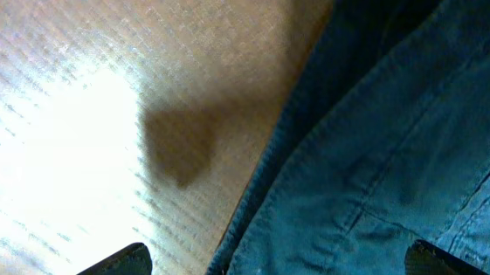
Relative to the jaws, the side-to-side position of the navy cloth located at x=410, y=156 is seven centimetres right.
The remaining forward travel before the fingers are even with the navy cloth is six centimetres.
